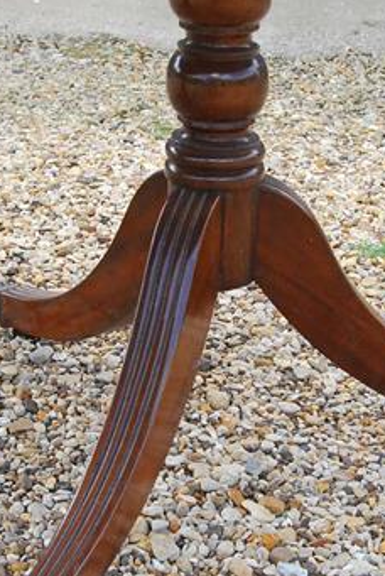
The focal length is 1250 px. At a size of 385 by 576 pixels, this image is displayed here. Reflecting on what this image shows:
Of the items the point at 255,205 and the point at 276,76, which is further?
the point at 276,76

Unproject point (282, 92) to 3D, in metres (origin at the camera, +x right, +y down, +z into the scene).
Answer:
(0.23, -0.49, 3.14)

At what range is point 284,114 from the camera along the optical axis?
301cm

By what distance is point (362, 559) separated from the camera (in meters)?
1.51

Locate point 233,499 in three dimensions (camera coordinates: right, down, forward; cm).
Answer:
(5, 27, 161)

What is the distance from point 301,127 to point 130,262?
133 centimetres

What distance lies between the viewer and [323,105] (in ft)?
10.1

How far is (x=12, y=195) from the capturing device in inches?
99.8

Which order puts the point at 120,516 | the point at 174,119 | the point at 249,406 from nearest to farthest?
the point at 120,516, the point at 249,406, the point at 174,119

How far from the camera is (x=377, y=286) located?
86.8 inches

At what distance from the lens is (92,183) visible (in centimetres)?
260

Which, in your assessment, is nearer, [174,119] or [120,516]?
[120,516]

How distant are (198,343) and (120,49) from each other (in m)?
2.08

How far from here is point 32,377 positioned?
6.08ft

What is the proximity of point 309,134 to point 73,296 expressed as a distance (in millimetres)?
1258

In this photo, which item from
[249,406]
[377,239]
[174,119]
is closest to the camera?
[249,406]

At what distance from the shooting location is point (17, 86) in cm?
315

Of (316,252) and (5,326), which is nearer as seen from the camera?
(316,252)

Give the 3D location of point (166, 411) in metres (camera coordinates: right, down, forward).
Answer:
(-0.03, 0.14, 1.39)

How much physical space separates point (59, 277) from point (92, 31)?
1.49m

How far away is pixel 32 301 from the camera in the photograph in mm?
1859

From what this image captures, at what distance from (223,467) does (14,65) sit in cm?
189

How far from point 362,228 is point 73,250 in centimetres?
57
